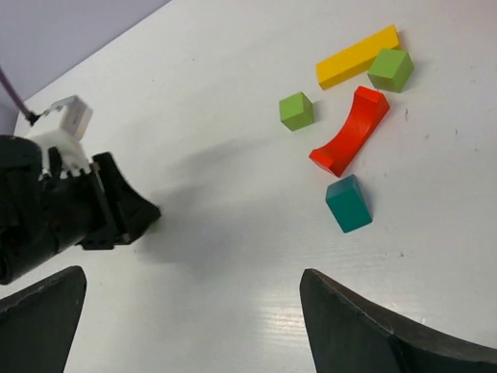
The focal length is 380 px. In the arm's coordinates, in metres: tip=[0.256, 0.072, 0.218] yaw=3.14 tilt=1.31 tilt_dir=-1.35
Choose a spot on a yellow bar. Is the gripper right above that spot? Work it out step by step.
Yellow bar: pixel (357, 56)
Spot straight below the gripper: (364, 323)
Offset right in the picture ~ 0.033 m
Offset up in the picture ~ 0.238 m
Picture right, in the arm's axes = (cos(yaw), sin(yaw)) = (cos(3.14), sin(3.14)) = (-1.000, 0.002)
Picture up, in the arm's axes = (-sin(yaw), cos(yaw)) = (-0.002, -1.000)
Move = offset right * picture right + offset up * picture up = 0.033 * (-1.000, 0.002) + 0.238 * (-0.002, -1.000) = (-0.033, -0.238) m
New position = tip + move = (0.256, 0.072) + (-0.033, -0.238) = (0.223, -0.166) m
Distance to move = sqrt((-0.033)**2 + (-0.238)**2) = 0.240 m
Lined up (within 0.02 m)? 0.240 >= 0.02, so no
